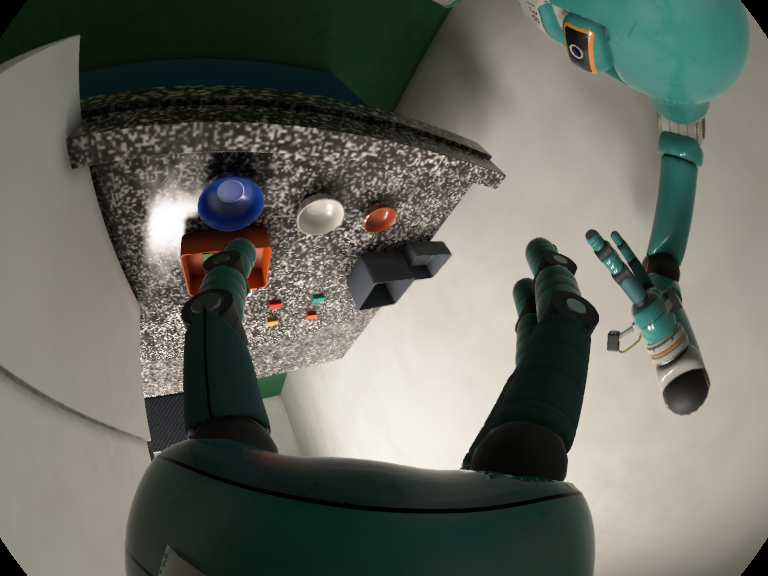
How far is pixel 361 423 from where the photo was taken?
2.028 metres

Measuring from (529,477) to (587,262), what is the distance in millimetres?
847

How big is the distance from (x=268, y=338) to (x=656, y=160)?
1.260 m

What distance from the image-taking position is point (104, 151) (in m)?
0.160

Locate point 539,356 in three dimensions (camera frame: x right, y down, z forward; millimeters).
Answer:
(36, 16, 55)

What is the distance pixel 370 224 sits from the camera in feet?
1.829

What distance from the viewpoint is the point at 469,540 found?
21 millimetres

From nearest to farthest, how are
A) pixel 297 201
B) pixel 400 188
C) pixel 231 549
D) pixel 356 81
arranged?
pixel 231 549 < pixel 297 201 < pixel 400 188 < pixel 356 81

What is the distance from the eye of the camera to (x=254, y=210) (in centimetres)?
38.0

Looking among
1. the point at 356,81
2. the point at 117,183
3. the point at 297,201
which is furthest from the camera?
the point at 356,81

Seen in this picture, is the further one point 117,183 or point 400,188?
point 400,188

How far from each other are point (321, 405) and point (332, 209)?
2834 mm

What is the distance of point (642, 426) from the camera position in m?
0.487

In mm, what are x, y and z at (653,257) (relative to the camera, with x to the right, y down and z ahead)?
(528, -60, 355)

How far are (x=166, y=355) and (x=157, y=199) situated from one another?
0.568m

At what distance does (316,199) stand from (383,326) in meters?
1.232

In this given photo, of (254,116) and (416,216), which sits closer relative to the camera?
(254,116)

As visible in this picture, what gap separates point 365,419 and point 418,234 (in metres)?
1.725

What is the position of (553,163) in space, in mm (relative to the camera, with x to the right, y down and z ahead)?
(525, -386, 683)

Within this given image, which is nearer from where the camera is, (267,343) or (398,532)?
(398,532)

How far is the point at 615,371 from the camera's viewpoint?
58.5 centimetres

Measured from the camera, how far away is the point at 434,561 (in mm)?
18

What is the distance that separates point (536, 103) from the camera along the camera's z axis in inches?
26.39
